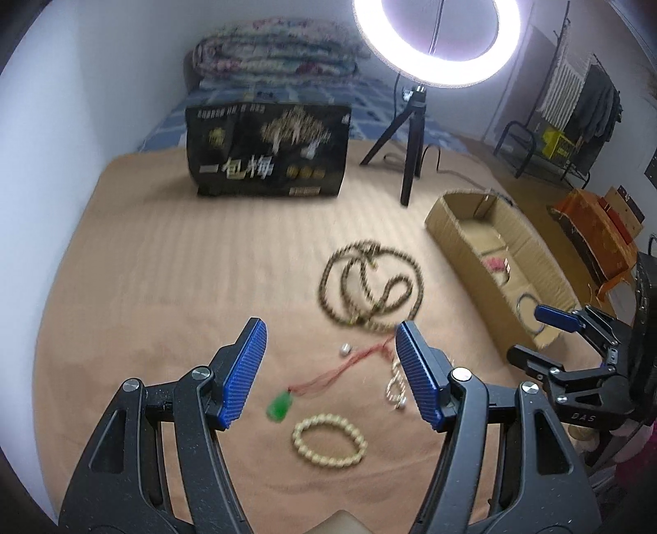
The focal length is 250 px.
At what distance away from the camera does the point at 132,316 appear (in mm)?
218

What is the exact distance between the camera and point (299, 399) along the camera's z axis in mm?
207

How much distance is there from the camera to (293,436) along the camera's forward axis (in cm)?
18.3

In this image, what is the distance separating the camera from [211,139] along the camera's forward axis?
29.5cm

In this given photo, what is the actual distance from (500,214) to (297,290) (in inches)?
14.94

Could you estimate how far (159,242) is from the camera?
28.6cm

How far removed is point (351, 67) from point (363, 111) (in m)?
0.355

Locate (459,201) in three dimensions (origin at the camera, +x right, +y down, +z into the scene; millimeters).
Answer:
(208, -93, 360)

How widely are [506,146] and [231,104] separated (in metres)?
2.502

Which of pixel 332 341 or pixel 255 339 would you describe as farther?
pixel 332 341

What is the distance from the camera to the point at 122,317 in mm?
214

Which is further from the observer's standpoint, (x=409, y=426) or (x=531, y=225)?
(x=531, y=225)

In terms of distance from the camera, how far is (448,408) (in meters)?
0.064

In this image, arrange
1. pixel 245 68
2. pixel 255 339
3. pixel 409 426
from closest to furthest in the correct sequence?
pixel 255 339 < pixel 409 426 < pixel 245 68

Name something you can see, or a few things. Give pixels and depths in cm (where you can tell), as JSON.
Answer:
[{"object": "pearl chain", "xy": [394, 386]}, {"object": "cream bead bracelet", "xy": [329, 440]}, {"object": "tan cloth", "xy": [164, 266], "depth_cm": 26.6}, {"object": "long brown bead necklace", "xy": [347, 283]}, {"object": "black tripod", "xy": [410, 134], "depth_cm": 35.8}, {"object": "red cord", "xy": [336, 372]}]

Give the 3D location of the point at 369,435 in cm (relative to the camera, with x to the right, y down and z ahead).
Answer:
(3.7, 16.4, 19.1)

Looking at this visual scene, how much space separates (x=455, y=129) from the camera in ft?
5.469

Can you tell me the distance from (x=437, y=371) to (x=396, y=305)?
20.4cm
